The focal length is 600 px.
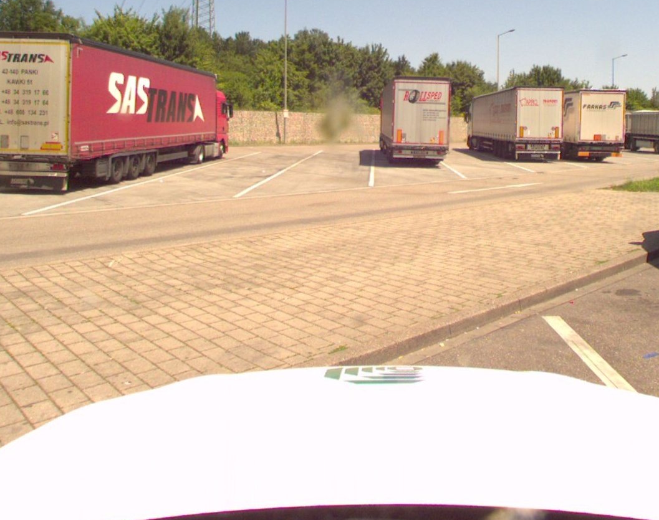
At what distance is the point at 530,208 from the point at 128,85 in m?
12.9

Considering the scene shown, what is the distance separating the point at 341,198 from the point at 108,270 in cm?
864

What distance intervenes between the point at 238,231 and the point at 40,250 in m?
2.73

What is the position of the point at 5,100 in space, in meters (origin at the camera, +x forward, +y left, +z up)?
(15.07, 8.01, 3.93)

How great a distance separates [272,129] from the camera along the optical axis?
47563 millimetres

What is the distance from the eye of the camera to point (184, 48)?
1755 inches

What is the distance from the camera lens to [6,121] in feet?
49.8

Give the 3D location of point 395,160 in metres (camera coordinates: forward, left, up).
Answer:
(28.63, -3.24, 4.71)

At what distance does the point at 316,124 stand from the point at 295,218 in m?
40.7

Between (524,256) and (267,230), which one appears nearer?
(524,256)

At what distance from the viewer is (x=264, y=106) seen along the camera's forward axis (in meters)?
49.2

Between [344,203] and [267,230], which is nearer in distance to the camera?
[267,230]

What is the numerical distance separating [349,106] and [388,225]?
160ft

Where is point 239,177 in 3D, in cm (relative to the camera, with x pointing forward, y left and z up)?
(2083, 304, 282)

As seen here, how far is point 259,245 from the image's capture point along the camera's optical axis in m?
7.92

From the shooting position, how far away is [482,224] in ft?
30.9

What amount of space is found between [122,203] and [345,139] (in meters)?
39.4

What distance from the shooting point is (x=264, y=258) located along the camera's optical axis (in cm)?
711

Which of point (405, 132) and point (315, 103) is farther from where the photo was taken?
point (315, 103)

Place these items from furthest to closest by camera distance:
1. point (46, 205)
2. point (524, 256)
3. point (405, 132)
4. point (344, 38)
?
point (344, 38) > point (405, 132) > point (46, 205) > point (524, 256)

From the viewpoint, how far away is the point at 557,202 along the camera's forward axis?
12038 mm

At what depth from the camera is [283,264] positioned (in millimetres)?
6851

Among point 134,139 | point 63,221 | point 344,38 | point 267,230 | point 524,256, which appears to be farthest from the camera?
point 344,38
